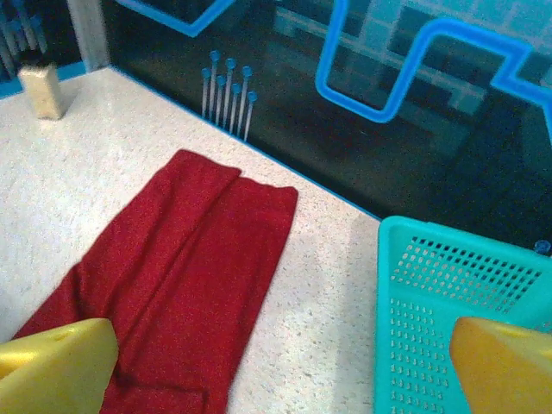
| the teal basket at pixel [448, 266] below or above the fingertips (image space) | above |
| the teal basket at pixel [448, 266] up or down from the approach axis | down |
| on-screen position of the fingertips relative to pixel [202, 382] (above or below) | above |
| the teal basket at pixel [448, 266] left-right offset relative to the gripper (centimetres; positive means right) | 22 |
